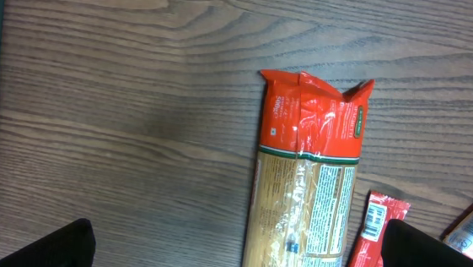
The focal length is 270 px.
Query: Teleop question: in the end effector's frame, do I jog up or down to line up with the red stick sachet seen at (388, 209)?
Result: In the gripper's own frame, the vertical direction toward the red stick sachet seen at (388, 209) is down.
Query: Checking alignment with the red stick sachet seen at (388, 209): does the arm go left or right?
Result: With respect to the fingers, the red stick sachet seen at (388, 209) is located on the right.
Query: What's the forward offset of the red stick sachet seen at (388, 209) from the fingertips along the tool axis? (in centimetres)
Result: Ignoring sideways offset, the red stick sachet seen at (388, 209) is ahead of the fingertips along the gripper's pointing direction by 12.0 centimetres.
